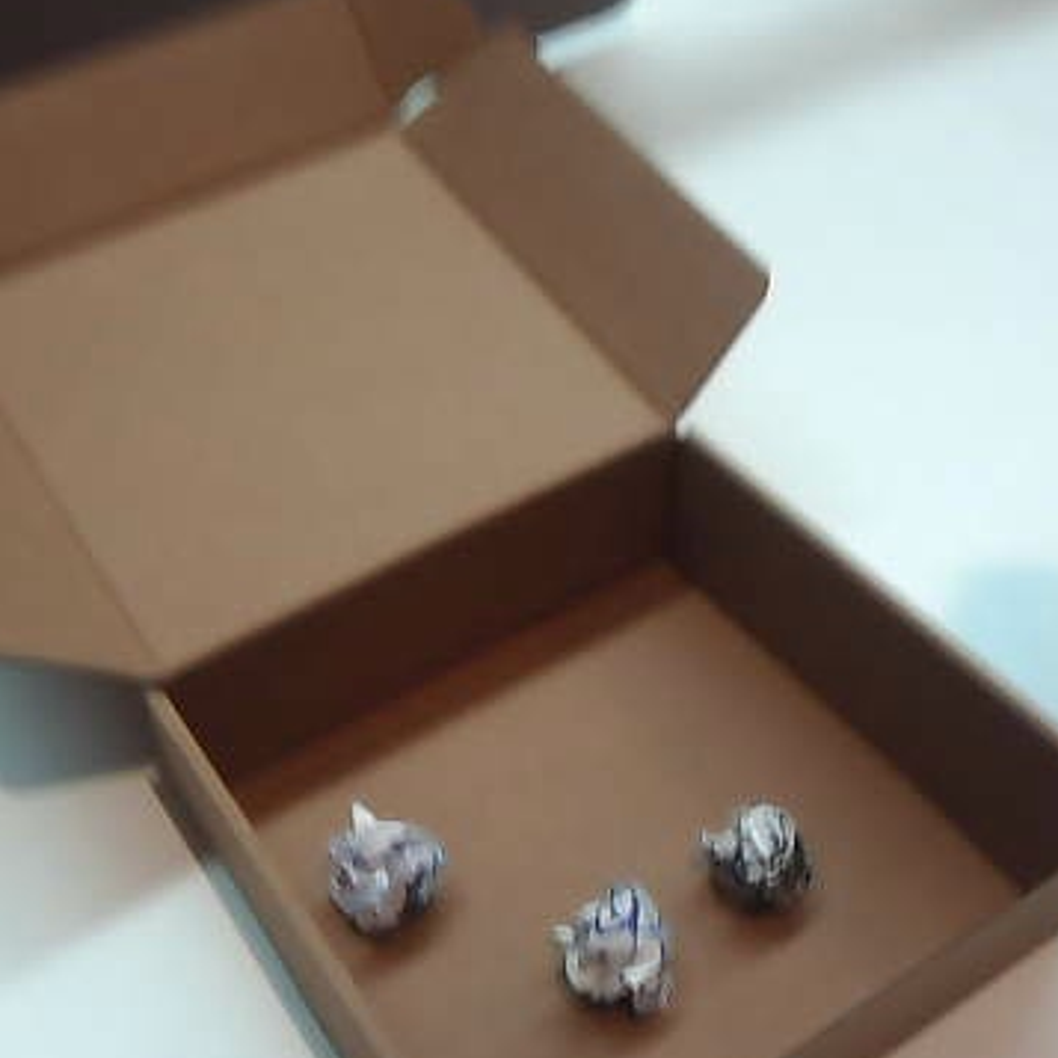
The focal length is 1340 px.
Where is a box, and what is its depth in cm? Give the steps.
Pixel: (262, 392)
Endpoints: (161, 740), (742, 325)
Size in pixels = sqrt((742 - 161)**2 + (740 - 325)**2) = 714 px
Physical size ~ 23.3 cm
Depth = focal length * physical size / size in pixels = 1340 * 23.3 / 714 = 43.7 cm
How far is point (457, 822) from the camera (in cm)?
42.8
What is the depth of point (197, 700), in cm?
41.0
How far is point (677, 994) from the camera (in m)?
0.39
